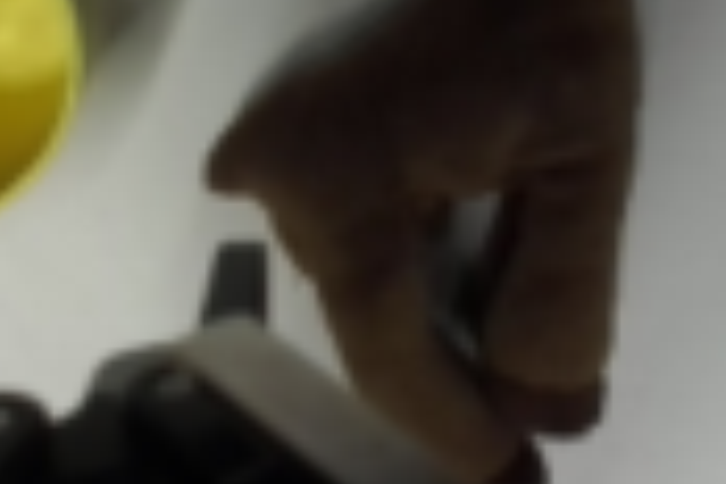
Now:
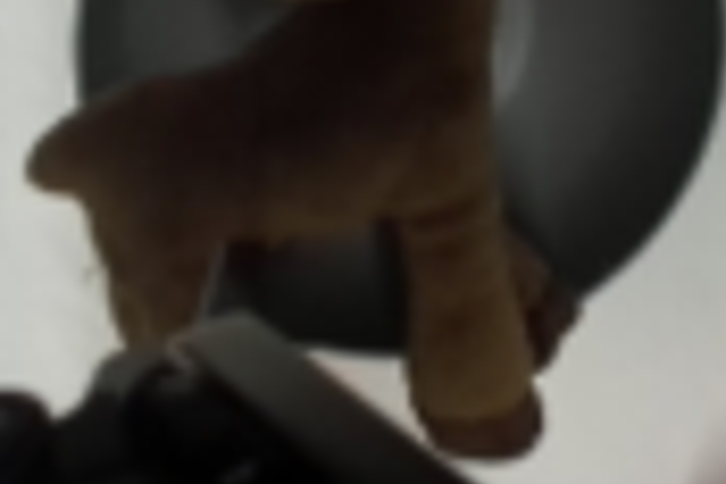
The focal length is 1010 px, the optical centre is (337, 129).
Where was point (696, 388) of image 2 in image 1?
out of view
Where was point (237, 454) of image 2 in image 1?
on the gripper
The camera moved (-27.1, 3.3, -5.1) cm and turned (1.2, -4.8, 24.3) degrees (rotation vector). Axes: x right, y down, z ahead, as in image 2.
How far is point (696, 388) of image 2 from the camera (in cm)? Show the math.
Same point in image 1: out of view, so can't triangulate
Estimated depth ≈ 35.8 cm
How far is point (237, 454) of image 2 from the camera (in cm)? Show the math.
Same point in image 1: it moves with the camera, so can't triangulate
Estimated depth ≈ 9.8 cm
